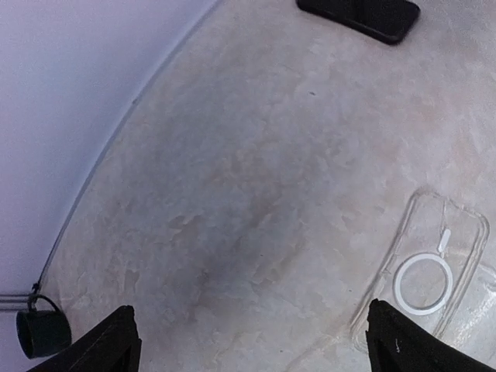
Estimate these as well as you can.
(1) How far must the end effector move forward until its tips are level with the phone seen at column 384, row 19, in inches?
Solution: About 9.5 in
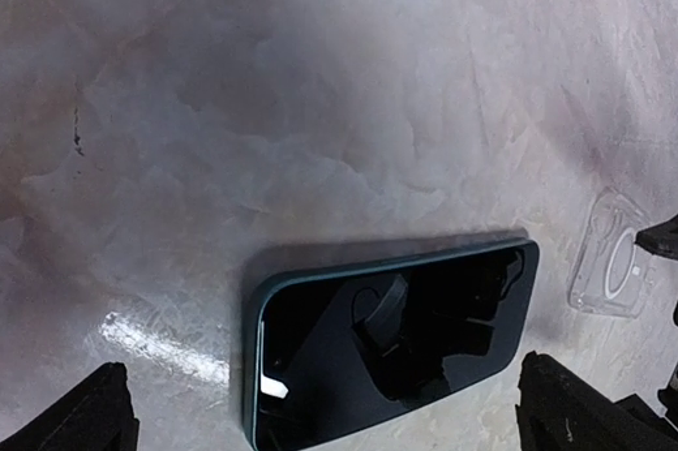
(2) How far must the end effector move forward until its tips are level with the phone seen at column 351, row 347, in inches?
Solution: About 1.7 in
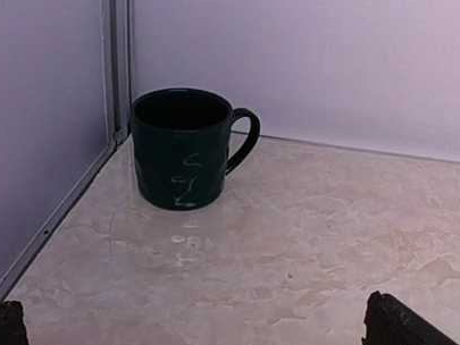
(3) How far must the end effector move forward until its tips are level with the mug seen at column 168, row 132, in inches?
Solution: About 8.5 in
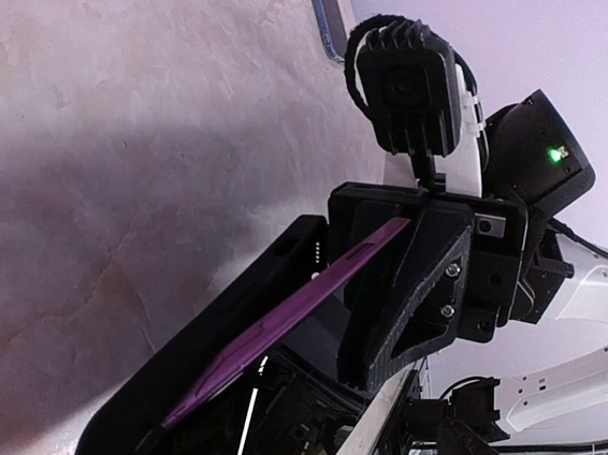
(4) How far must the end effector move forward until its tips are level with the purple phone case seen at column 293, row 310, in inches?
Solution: About 0.4 in
